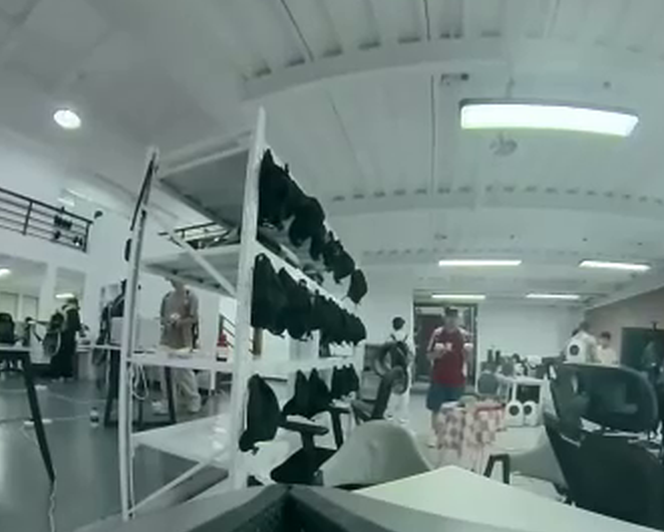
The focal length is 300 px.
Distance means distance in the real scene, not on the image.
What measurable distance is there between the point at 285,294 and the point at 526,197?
3438 mm

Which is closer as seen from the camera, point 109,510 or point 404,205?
point 109,510

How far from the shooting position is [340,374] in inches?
81.62

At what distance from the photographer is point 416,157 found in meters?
3.033

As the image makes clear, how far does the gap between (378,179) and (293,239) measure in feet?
7.503

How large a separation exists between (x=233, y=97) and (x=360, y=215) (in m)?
2.172

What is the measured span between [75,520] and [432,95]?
345.1cm

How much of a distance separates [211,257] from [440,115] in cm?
222.4

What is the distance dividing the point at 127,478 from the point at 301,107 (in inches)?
107.26

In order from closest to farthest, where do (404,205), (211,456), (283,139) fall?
(211,456) < (283,139) < (404,205)

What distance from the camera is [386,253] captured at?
5.210 metres

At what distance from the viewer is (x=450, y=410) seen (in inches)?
93.99

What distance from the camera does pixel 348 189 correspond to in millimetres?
3691

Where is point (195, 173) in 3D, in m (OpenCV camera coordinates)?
(-0.620, -0.455, 1.350)

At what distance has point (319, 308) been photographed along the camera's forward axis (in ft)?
5.446

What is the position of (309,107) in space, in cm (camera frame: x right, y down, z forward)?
(-14.9, -127.4, 239.5)

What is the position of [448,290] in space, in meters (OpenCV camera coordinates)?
(2.052, 0.372, 5.296)

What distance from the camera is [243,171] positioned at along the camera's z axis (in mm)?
1364

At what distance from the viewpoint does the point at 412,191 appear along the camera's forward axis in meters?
3.680

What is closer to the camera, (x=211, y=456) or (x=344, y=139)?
(x=211, y=456)

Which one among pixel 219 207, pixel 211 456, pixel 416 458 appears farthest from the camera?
pixel 219 207

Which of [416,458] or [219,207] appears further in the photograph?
[219,207]

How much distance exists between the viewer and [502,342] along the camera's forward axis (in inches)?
205.44
